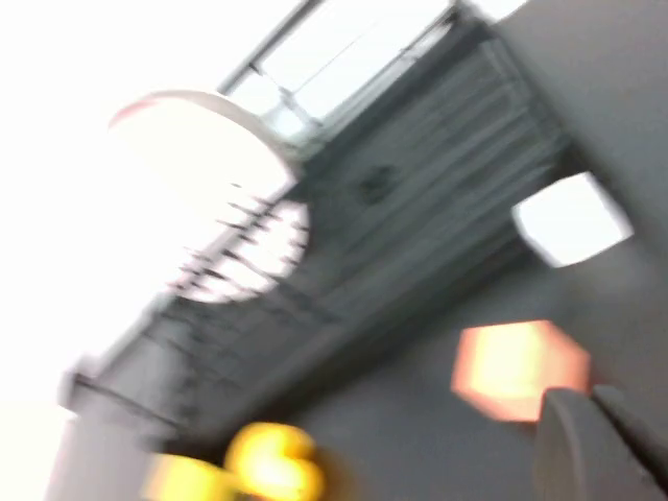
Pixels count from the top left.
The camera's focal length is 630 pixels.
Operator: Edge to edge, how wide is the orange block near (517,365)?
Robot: Probably around 5.4 centimeters.
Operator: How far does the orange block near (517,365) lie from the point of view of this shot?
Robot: It's 30.4 centimeters away.
